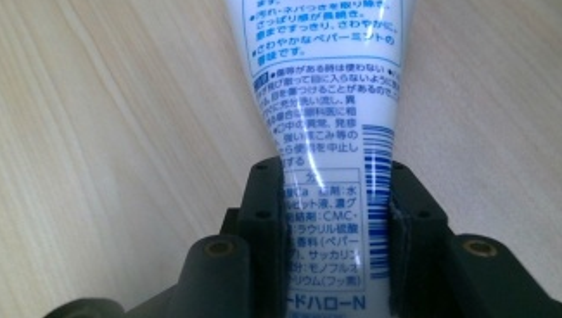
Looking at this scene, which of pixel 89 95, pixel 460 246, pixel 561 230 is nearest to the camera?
pixel 460 246

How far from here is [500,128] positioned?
119mm

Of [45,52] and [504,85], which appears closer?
[504,85]

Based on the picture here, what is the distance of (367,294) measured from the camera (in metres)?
0.078

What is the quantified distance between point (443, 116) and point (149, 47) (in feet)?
0.378

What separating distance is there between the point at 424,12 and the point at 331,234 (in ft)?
0.308

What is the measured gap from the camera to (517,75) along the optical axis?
0.397 ft

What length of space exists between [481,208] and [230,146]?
0.087 metres

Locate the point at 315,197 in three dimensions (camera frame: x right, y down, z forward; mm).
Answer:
(8, 9, 82)

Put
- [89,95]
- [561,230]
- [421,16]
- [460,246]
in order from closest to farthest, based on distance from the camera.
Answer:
[460,246] < [561,230] < [421,16] < [89,95]

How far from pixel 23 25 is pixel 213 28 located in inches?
3.55

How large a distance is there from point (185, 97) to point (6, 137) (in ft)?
0.266

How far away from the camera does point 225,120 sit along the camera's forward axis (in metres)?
0.140

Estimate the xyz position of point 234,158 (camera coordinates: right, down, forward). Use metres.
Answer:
(-0.017, 0.000, 0.137)

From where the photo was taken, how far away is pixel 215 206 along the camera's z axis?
0.135 meters

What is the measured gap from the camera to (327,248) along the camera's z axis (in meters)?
0.080

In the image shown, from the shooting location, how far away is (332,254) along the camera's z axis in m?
0.080

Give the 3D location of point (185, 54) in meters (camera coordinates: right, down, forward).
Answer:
(-0.037, -0.041, 0.149)

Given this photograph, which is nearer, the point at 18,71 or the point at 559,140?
the point at 559,140

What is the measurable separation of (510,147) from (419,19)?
0.176 ft

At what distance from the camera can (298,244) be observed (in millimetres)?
83

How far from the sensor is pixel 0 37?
0.561ft

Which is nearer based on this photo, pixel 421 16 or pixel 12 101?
pixel 421 16
